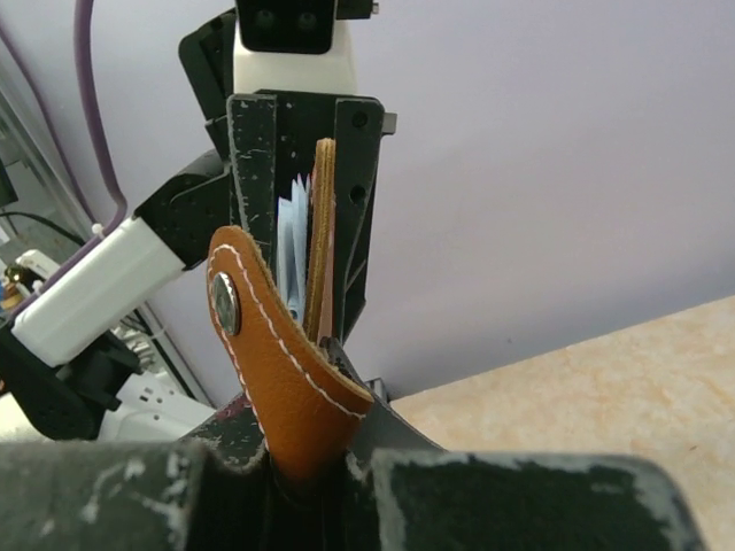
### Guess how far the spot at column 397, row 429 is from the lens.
about 8.3 centimetres

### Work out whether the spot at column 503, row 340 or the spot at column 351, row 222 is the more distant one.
the spot at column 503, row 340

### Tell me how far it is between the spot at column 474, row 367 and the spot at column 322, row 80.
about 63.8 centimetres

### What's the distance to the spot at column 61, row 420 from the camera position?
about 41.5 centimetres

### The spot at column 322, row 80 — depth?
about 22.7 centimetres

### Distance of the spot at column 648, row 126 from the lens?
about 63.7 centimetres

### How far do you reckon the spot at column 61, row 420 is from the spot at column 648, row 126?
about 72.3 centimetres

